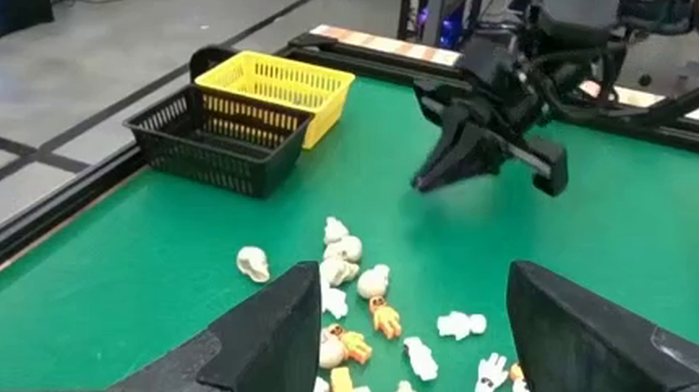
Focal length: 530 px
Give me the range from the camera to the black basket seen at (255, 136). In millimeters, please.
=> Approximately 571 millimeters
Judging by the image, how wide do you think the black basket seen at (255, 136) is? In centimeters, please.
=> Approximately 16.0 centimeters
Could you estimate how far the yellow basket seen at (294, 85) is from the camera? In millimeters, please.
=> Approximately 648 millimeters
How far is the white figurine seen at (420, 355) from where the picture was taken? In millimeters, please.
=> Approximately 354 millimeters
